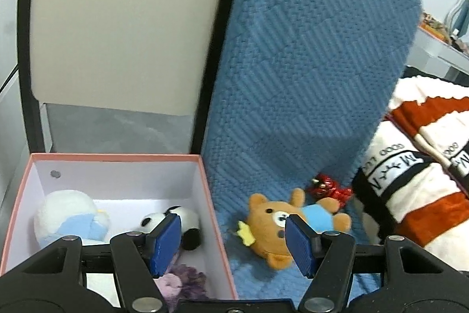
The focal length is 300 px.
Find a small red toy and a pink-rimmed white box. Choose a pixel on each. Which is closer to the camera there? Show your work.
Small red toy: at (329, 186), depth ~ 64.6 cm
Pink-rimmed white box: at (118, 156), depth ~ 49.9 cm
Comparison: 49.9 < 64.6
Closer: pink-rimmed white box
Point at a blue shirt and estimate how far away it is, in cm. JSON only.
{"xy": [317, 218], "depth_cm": 56.5}
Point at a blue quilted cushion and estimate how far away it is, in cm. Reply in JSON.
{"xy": [315, 58], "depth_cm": 47.8}
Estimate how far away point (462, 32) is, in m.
2.186
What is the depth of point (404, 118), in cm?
71.0
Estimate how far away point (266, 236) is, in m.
0.503
